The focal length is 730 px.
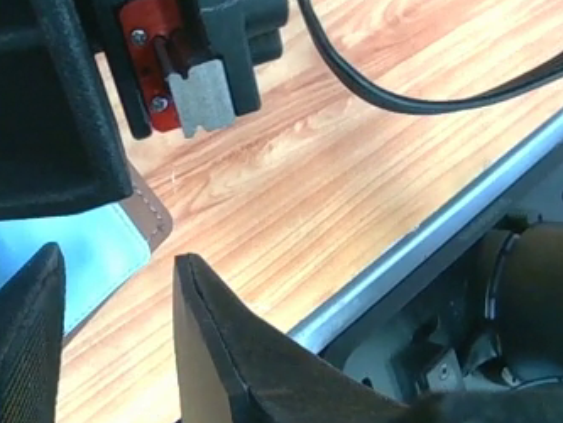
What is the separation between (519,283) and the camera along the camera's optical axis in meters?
0.282

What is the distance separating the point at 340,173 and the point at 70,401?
0.118 meters

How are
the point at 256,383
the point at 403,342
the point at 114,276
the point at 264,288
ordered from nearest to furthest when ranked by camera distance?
1. the point at 256,383
2. the point at 114,276
3. the point at 264,288
4. the point at 403,342

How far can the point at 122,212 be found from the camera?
163mm

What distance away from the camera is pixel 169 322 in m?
0.207

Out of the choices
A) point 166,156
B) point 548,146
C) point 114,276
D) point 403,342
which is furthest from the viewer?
point 548,146

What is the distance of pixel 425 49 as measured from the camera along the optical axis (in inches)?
11.09

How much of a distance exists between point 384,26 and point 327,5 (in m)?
0.029

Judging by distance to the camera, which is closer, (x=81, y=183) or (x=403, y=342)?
(x=81, y=183)

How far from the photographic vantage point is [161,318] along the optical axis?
0.205 m

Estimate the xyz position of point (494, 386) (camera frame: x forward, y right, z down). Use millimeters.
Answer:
(299, 77, 65)

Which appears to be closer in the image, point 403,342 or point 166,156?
point 166,156

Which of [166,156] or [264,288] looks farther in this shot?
[264,288]

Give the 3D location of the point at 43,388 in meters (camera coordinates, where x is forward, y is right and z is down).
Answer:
(0.101, -0.034, 0.026)

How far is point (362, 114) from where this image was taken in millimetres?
259

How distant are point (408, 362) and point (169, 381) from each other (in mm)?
99

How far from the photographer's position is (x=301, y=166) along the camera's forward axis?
0.240 meters

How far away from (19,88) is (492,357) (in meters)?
0.238

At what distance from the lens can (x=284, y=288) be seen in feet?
0.781

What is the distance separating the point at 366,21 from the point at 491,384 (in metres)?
0.144

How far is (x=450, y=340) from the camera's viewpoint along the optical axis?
0.287 metres

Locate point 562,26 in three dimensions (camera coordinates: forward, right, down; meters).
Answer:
(0.349, 0.120, -0.082)

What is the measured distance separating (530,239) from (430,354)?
0.185ft
